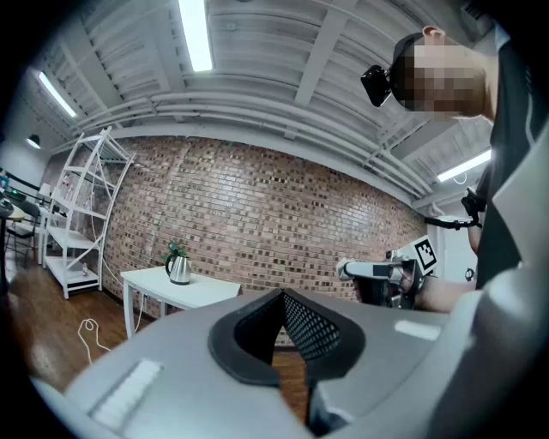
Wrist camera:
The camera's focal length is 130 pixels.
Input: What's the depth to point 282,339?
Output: That's 112.0cm.
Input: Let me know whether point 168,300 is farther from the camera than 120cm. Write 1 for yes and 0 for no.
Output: 0
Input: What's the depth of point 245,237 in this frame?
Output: The camera is 127.7cm from point 245,237.
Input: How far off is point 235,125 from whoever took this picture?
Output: 152.0cm or so.
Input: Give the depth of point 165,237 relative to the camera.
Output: Roughly 112.6cm.
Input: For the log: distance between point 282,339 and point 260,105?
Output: My estimate is 282.1cm.
